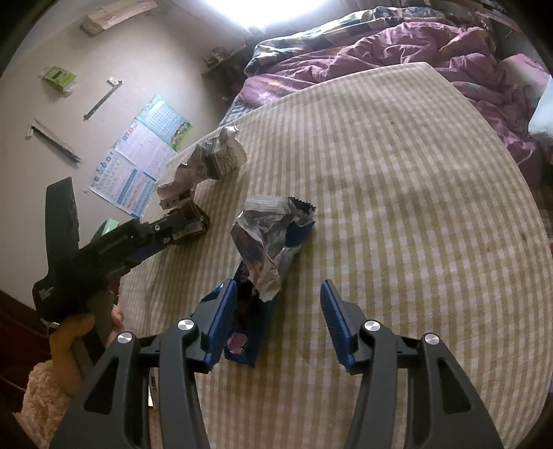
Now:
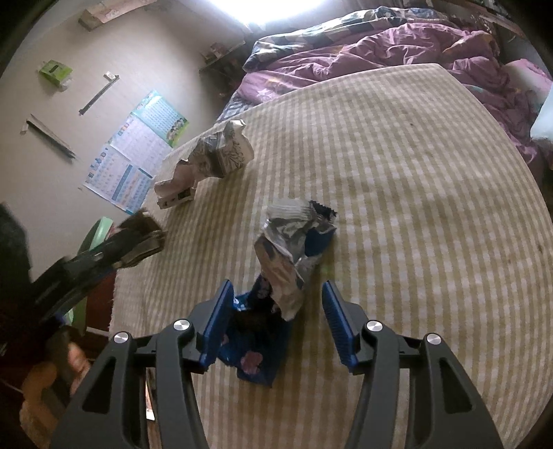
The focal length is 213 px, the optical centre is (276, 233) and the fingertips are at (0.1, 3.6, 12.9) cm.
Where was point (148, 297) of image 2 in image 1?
[150, 291]
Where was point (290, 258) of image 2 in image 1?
[261, 244]
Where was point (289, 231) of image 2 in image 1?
[268, 224]
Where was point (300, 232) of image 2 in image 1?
[279, 225]
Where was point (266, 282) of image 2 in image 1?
[245, 267]
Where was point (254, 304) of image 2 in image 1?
[239, 289]
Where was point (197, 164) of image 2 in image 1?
[195, 167]
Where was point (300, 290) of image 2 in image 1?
[277, 275]
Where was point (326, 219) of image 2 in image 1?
[306, 213]
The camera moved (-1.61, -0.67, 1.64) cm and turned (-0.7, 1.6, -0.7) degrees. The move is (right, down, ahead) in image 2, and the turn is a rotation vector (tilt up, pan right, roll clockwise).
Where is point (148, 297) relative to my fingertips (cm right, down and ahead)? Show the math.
Same point in image 1: (150, 291)
Lens distortion: too large to triangulate
Depth ≈ 21.6 cm
Right of the camera ≈ -15.6 cm
Down from the camera ≈ 7.8 cm
From the fingertips = (right, down, depth) - fingertips = (-15.6, 7.8, 21.6) - (0.1, 3.6, 12.9) = (-15.7, 4.2, 8.7) cm
Between the fingers? no
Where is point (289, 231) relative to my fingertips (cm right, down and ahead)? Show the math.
Same point in image 1: (268, 224)
Lens distortion: small
Corrected for the turn = (268, 224) rotated by (0.7, -1.6, 0.7) degrees = (262, 221)
Shift in x = 262 - 289 = -27 px
Pixels from centre = 262 - 276 = -14 px
Depth = (focal length * move right - pixels from centre * move ahead) / shift = (213 * (-1.61) - (-14) * 1.64) / (-27) = (-342.93 - (-22.96)) / (-27) = -319.97 / (-27) = 11.9 cm
Right of the camera = (x - centre x) * depth / focal length = (289 - 276) * 11.9 / 213 = 0.7 cm
Down from the camera = (y - centre y) * depth / focal length = (231 - 233) * 11.9 / 213 = -0.1 cm
From the fingertips = (right, down, depth) - fingertips = (0.7, -0.1, 11.9) - (0.1, 3.6, 12.9) = (0.6, -3.7, -1.0) cm
Between the fingers? no
